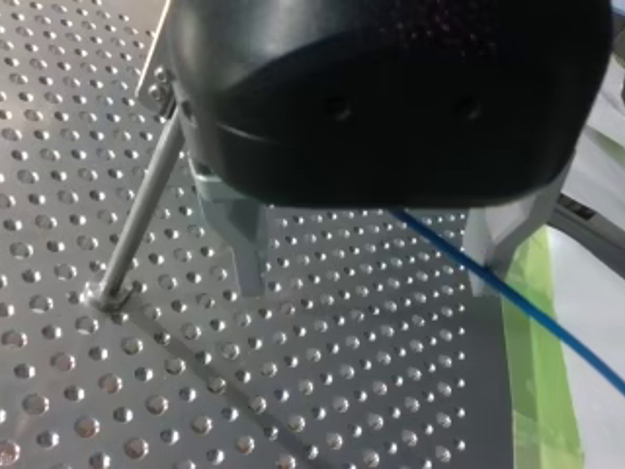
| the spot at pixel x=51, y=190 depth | 29 centimeters |
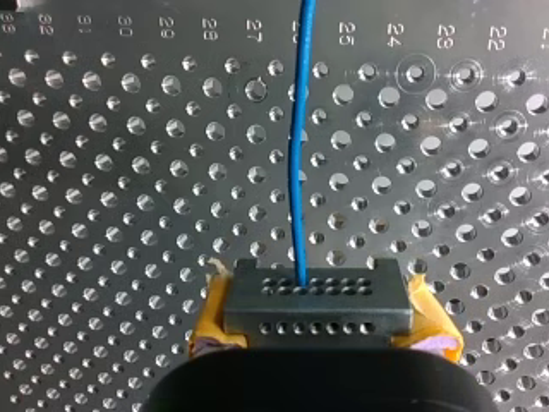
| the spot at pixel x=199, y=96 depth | 24 centimeters |
